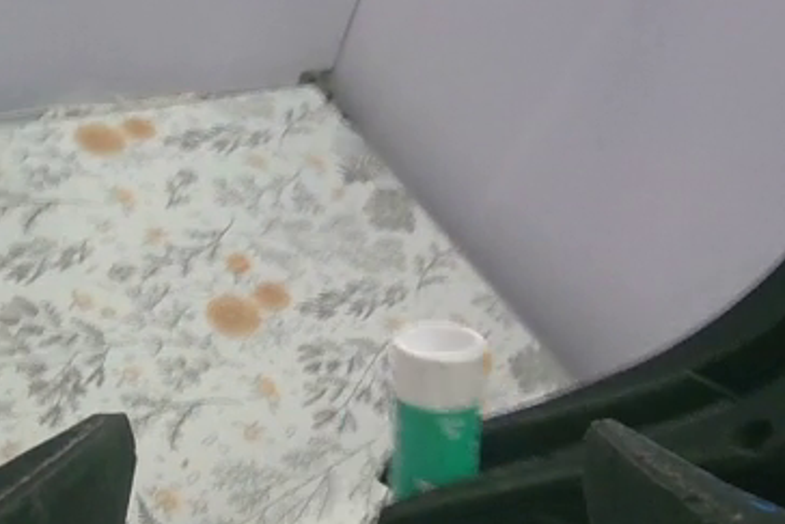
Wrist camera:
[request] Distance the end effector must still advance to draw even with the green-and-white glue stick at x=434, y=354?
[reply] 0.027 m in the pointing direction.
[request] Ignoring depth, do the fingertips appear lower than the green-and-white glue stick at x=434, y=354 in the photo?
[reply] Yes.
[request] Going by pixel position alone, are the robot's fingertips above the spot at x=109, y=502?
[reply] Yes.
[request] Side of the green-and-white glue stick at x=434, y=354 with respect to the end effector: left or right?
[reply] Right!
